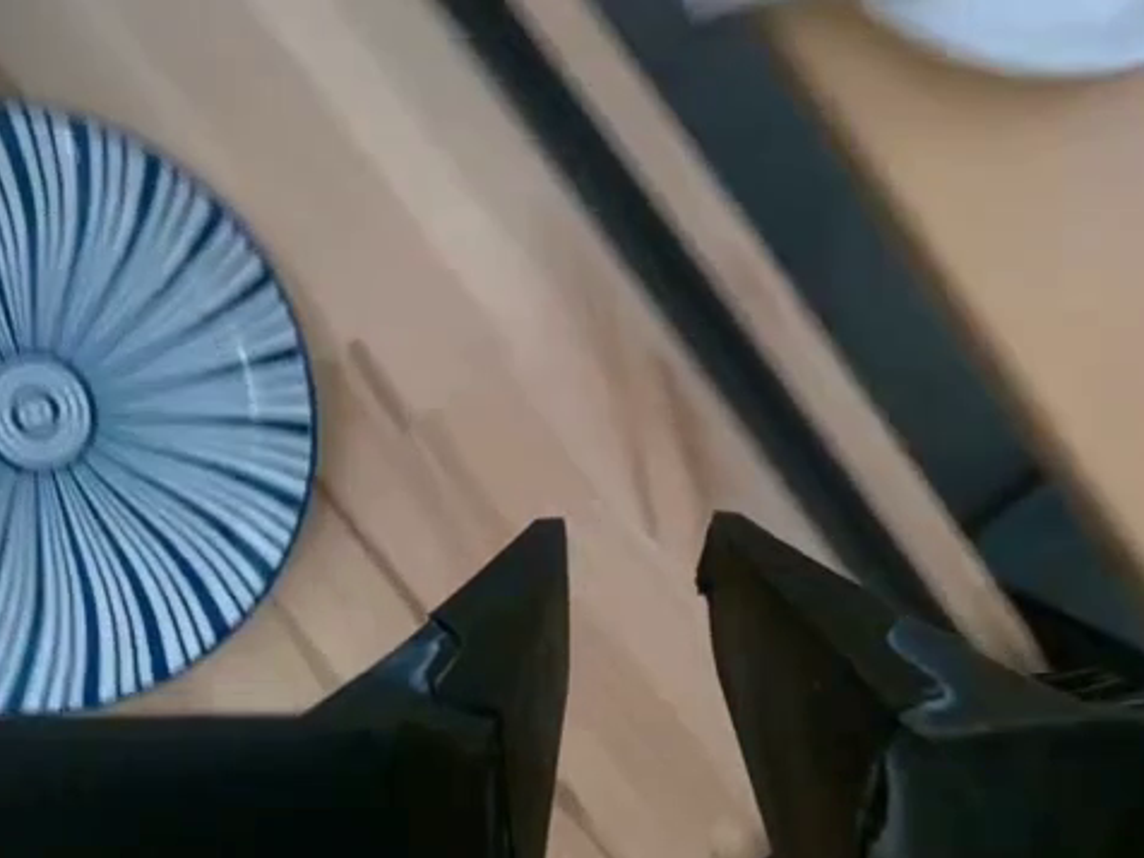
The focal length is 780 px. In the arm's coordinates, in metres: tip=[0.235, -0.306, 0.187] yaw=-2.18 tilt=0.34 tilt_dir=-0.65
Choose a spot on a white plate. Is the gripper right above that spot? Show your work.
White plate: at (1020, 37)
Where the gripper would land: (578, 472)
Offset right in the image: about 0.160 m
Offset up in the image: about 0.160 m
Image right, in the arm's axes = (cos(yaw), sin(yaw)) = (cos(-2.18), sin(-2.18)) = (-0.572, -0.820)
Image up, in the arm's axes = (-sin(yaw), cos(yaw)) = (0.820, -0.572)
Move = offset right * image right + offset up * image up = 0.160 * (-0.572, -0.820) + 0.160 * (0.820, -0.572) = (0.040, -0.223) m
New position = tip + move = (0.235, -0.306) + (0.040, -0.223) = (0.275, -0.529) m
Length of the move = sqrt(0.040^2 + (-0.223)^2) = 0.227 m
Lined up (within 0.02 m)? 0.227 >= 0.02, so no
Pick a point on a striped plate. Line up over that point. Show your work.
Striped plate: at (58, 404)
Where the gripper would land: (578, 472)
Offset right in the image: about -0.194 m
Offset up in the image: about 0.025 m
Image right, in the arm's axes = (cos(yaw), sin(yaw)) = (cos(-2.18), sin(-2.18)) = (-0.572, -0.820)
Image up, in the arm's axes = (-sin(yaw), cos(yaw)) = (0.820, -0.572)
Move = offset right * image right + offset up * image up = -0.194 * (-0.572, -0.820) + 0.025 * (0.820, -0.572) = (0.131, 0.145) m
New position = tip + move = (0.235, -0.306) + (0.131, 0.145) = (0.366, -0.161) m
Length of the move = sqrt(0.131^2 + 0.145^2) = 0.195 m
Lined up before the move (within 0.02 m)? 0.195 >= 0.02, so no
